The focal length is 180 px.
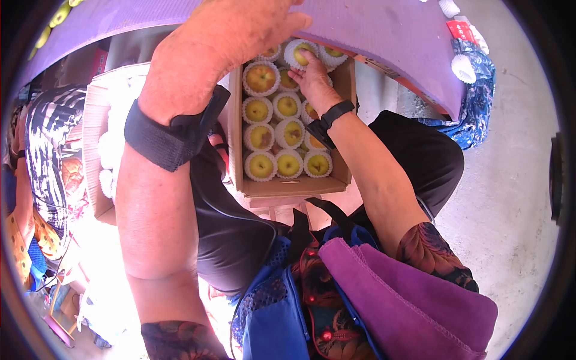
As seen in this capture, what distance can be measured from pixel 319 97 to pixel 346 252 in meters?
0.27

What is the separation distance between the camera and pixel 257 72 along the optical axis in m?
0.36

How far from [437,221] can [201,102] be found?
0.72 m

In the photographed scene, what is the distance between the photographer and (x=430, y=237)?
15.4 cm

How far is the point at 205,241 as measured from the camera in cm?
20.2

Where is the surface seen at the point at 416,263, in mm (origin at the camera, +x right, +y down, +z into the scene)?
(151, 96, 150)

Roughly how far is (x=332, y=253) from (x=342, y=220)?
200mm

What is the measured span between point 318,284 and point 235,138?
0.31 metres

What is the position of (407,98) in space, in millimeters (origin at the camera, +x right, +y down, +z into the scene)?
(568, -361, 634)

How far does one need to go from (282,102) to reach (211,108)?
0.35m

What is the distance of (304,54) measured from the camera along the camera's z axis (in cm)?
32.6

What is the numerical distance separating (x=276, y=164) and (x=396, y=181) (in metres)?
0.31

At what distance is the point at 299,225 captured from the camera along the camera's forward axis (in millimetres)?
325

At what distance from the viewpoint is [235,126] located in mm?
368

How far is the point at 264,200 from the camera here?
2.164 feet

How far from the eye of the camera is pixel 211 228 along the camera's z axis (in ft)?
0.67

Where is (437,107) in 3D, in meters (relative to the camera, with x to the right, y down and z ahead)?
(0.361, -0.166, 0.290)

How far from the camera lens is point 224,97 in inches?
6.06
